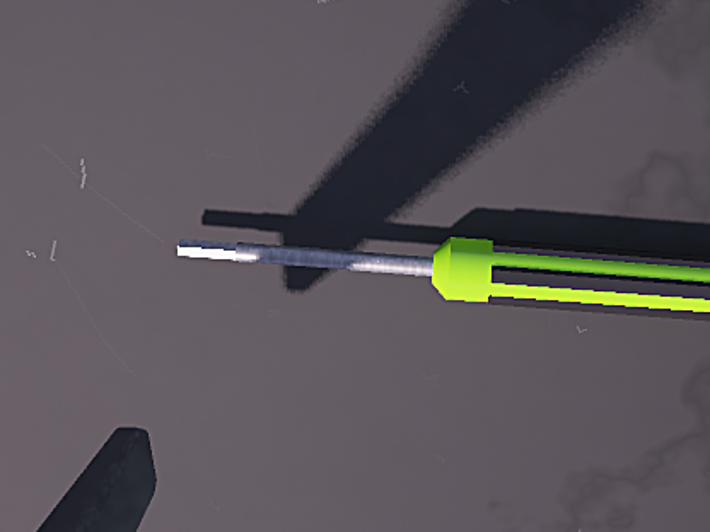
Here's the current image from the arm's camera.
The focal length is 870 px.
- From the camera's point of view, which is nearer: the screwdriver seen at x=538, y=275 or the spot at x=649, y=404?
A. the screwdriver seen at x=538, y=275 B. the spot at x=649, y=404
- A. the screwdriver seen at x=538, y=275
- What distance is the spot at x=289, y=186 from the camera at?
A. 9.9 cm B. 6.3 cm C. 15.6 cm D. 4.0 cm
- C. 15.6 cm
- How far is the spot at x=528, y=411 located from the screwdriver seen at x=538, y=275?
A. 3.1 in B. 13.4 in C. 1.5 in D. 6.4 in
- C. 1.5 in
